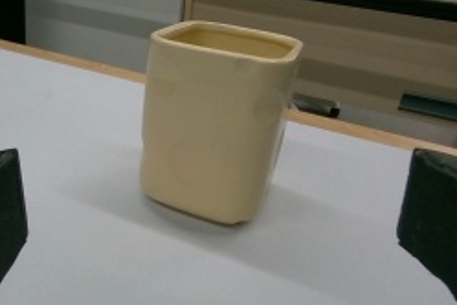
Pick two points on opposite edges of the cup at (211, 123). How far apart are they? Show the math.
Actual span ≈ 13.0 cm
Edges: (194, 214), (230, 25)
Span in pixels = √((230 − 194)² + (214 − 25)²) = 192 px
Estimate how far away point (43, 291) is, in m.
0.191
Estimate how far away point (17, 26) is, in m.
1.577
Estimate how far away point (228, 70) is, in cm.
20.4
